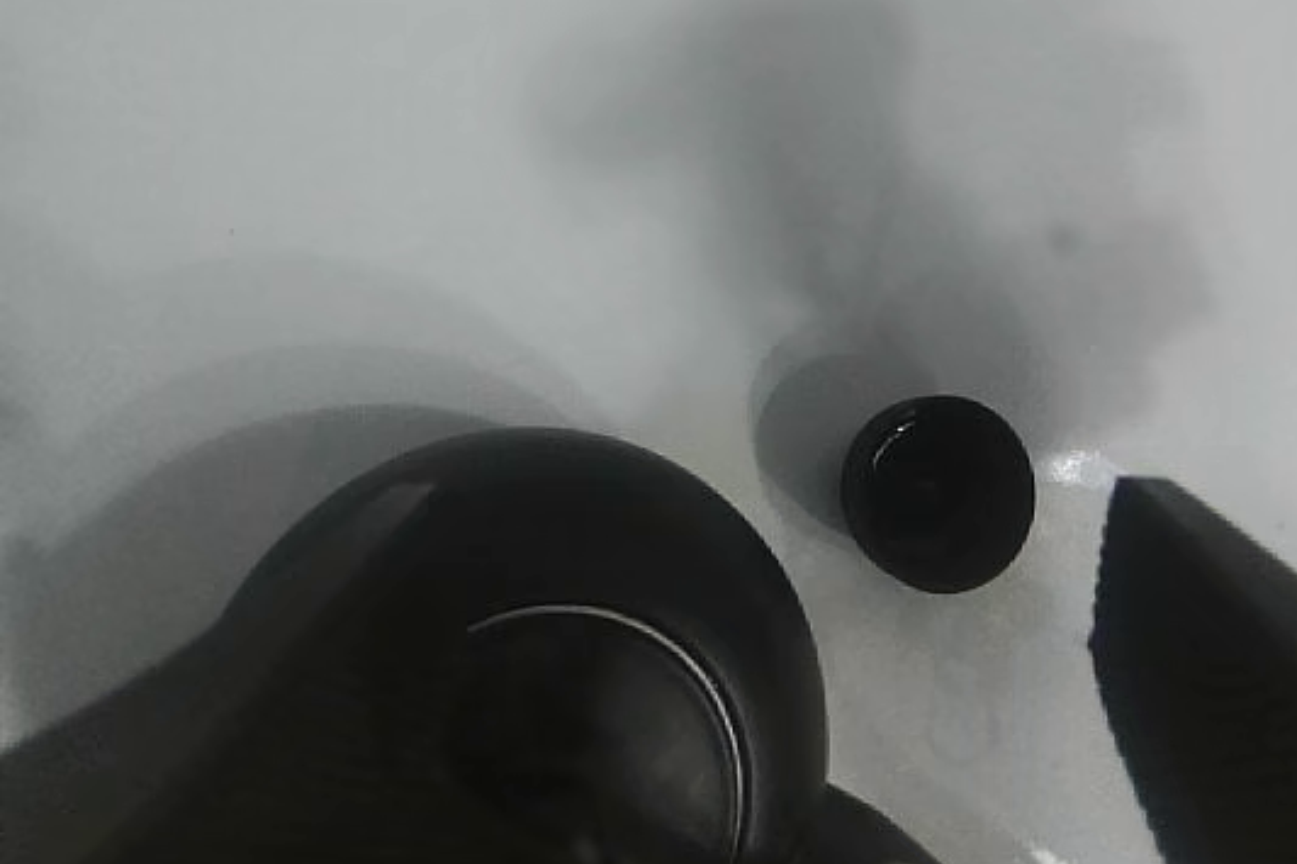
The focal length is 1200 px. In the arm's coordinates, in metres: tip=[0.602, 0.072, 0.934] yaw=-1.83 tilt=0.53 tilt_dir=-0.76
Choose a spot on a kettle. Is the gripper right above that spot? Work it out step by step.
Kettle: at (558, 648)
Going straight down, the gripper lands at: (565, 455)
Error right in the image ≈ -0.003 m
Error up in the image ≈ -0.036 m
Image right, in the arm's axes = (cos(yaw), sin(yaw)) = (cos(-1.83), sin(-1.83)) = (-0.256, -0.967)
Image up, in the arm's axes = (-sin(yaw), cos(yaw)) = (0.967, -0.256)
Move = error right · image right + error up · image up = -0.003 · (-0.256, -0.967) + (-0.036) · (0.967, -0.256) = (-0.034, 0.012) m
New position = tip + move = (0.602, 0.072) + (-0.034, 0.012) = (0.568, 0.084) m
Distance to move = √((-0.034)² + 0.012²) = 0.036 m
Lined up (within 0.02 m)? 0.036 ≥ 0.02, so no
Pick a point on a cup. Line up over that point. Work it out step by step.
Cup: at (940, 492)
Going straight down, the gripper lands at: (565, 455)
Error right in the image ≈ 0.115 m
Error up in the image ≈ -0.015 m
Image right, in the arm's axes = (cos(yaw), sin(yaw)) = (cos(-1.83), sin(-1.83)) = (-0.256, -0.967)
Image up, in the arm's axes = (-sin(yaw), cos(yaw)) = (0.967, -0.256)
Move = error right · image right + error up · image up = 0.115 · (-0.256, -0.967) + (-0.015) · (0.967, -0.256) = (-0.044, -0.107) m
New position = tip + move = (0.602, 0.072) + (-0.044, -0.107) = (0.558, -0.035) m
Distance to move = √((-0.044)² + (-0.107)²) = 0.116 m
Lined up to begin with (within 0.02 m)? 0.116 ≥ 0.02, so no
